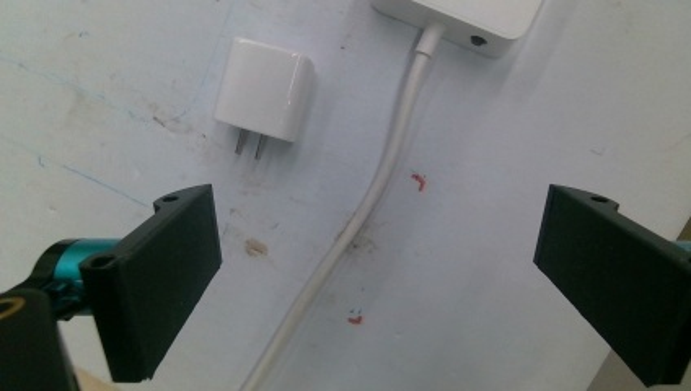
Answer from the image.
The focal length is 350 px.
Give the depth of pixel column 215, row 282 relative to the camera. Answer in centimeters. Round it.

23 cm.

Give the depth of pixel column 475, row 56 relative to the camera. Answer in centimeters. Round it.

20 cm.

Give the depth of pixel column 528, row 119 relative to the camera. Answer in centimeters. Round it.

20 cm.

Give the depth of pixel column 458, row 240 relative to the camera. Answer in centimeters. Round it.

21 cm.

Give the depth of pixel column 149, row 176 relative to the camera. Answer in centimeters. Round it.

23 cm.

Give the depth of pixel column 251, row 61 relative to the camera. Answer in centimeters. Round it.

20 cm.

